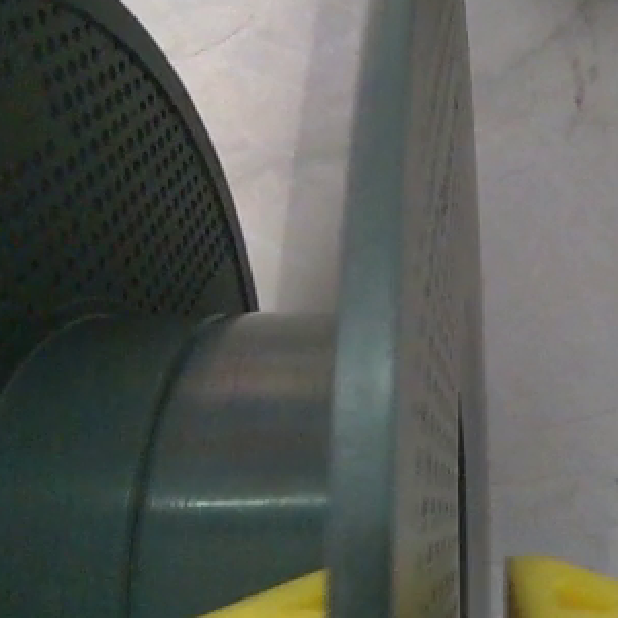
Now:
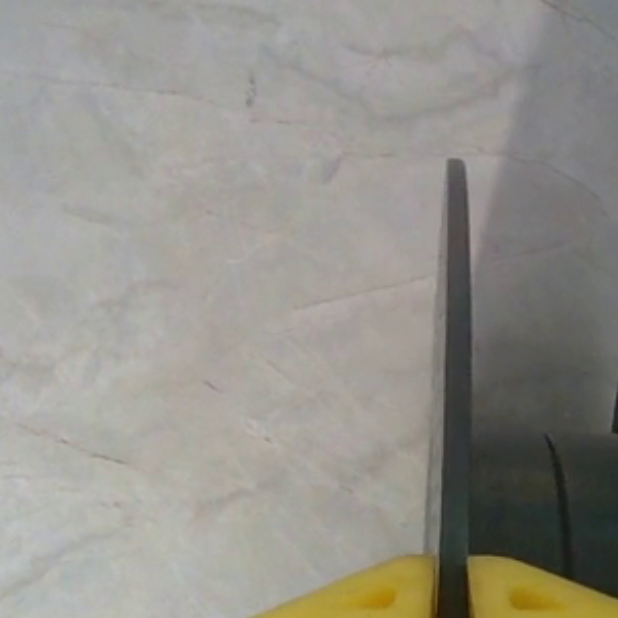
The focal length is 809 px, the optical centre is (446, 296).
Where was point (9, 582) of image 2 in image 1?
out of view
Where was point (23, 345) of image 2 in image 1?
out of view
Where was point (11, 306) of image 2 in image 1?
out of view
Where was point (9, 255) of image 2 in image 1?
out of view
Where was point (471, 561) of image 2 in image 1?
on the gripper
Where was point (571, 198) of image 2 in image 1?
out of view
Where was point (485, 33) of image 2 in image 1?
out of view
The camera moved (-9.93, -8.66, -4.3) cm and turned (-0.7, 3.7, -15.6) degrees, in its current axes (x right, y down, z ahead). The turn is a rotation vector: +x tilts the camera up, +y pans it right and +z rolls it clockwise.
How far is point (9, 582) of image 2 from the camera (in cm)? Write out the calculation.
In image 1: out of view, so can't triangulate
Depth ≈ 27.5 cm
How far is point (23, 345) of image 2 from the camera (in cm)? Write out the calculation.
In image 1: out of view, so can't triangulate
Depth ≈ 28.5 cm
